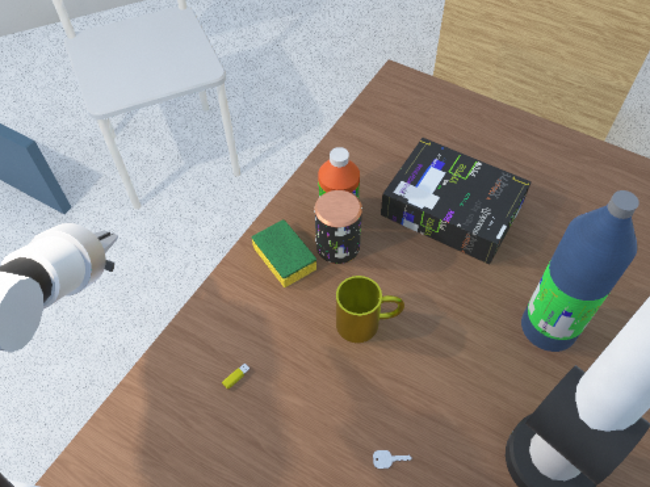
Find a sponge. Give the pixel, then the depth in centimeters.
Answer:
[284, 252], 103.5 centimeters

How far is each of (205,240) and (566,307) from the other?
155.4cm

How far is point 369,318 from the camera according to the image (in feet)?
3.008

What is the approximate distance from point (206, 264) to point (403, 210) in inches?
48.06

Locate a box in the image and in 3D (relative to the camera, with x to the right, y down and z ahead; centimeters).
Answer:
(455, 200), at (21.7, -7.2, 105.9)

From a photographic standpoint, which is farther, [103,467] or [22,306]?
[103,467]

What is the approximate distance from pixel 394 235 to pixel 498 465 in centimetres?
41.3

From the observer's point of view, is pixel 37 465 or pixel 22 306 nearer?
pixel 22 306

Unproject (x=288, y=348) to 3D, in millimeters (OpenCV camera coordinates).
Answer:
(-56, 161, 971)

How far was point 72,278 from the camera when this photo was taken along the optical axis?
0.680m

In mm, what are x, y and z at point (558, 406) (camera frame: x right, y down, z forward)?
(267, 186, 713)

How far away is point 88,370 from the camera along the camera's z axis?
6.368 ft

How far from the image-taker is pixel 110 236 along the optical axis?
2.683ft

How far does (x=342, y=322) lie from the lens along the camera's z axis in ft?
3.088

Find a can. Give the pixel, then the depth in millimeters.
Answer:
[338, 226], 972 millimeters

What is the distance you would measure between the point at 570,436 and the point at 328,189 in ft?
1.702

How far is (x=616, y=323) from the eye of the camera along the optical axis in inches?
38.89

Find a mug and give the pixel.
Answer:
(361, 301)

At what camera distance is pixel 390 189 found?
1073 millimetres

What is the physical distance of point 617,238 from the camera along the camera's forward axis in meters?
0.753
